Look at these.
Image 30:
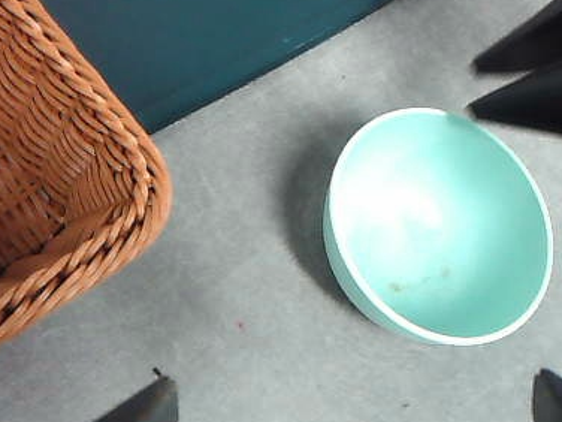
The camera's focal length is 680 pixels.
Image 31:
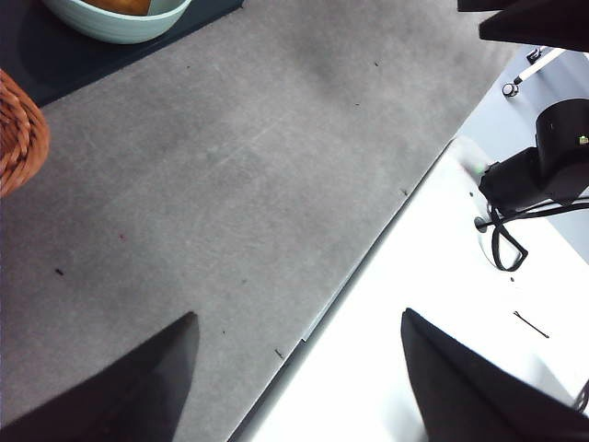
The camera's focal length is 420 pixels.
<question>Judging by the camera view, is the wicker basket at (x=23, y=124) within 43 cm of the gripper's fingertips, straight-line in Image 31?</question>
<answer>yes</answer>
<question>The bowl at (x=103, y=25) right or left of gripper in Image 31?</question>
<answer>left</answer>
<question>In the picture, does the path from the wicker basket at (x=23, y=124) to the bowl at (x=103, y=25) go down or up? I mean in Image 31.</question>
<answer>up</answer>
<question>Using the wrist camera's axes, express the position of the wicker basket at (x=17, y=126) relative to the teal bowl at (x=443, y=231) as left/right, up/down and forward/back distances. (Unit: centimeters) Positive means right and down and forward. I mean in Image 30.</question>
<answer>-19.6, -4.5, -9.5</answer>
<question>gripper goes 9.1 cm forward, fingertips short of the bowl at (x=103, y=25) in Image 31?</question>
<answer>yes</answer>
